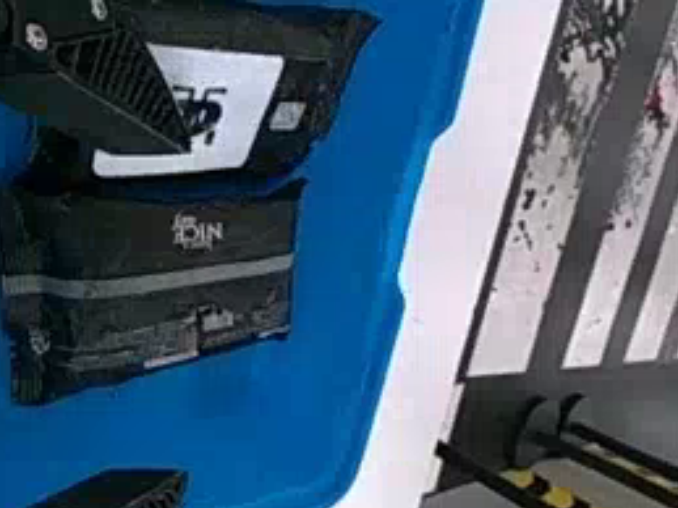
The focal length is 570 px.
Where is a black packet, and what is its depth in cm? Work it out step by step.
Position in the image: (147, 284)
Edge pixels: (0, 296), (288, 291)
Span in pixels = √((288 − 0)² + (296 − 291)²) = 288 px
Physical span ≈ 11.7 cm
Distance = focal length × physical span ÷ span in pixels = 570 × 11.7 ÷ 288 = 23.2 cm
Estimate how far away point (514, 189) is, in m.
1.82
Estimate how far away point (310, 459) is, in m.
0.30
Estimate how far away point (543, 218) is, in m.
2.00
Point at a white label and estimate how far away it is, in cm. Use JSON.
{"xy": [221, 82], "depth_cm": 21.0}
